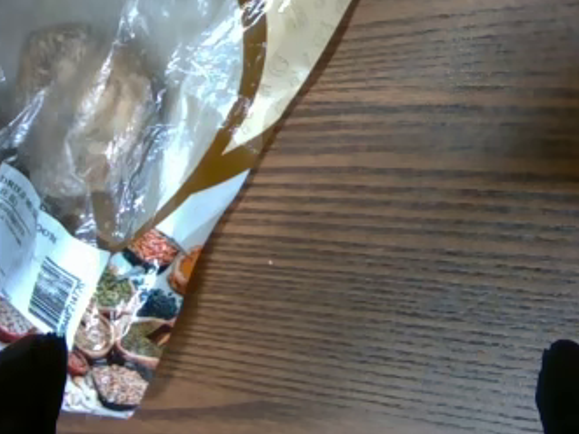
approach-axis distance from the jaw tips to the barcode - 62 mm
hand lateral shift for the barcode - 73 mm to the left
